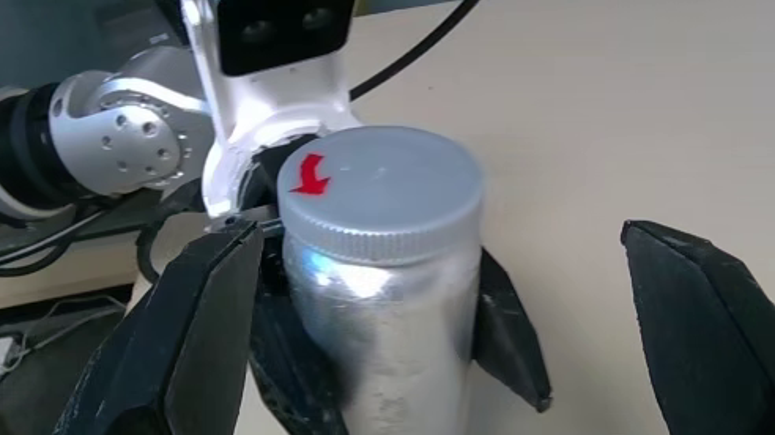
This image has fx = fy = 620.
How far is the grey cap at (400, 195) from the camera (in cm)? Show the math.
Actual span ≈ 4.8 cm
Edge pixels: (279, 195), (482, 195)
Span in pixels = 482 - 279 = 203 px
Distance = focal length * actual span / span in pixels = 620 * 4.8 / 203 = 14.7 cm
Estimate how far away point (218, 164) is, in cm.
21.4
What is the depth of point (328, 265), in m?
0.143
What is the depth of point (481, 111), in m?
0.536
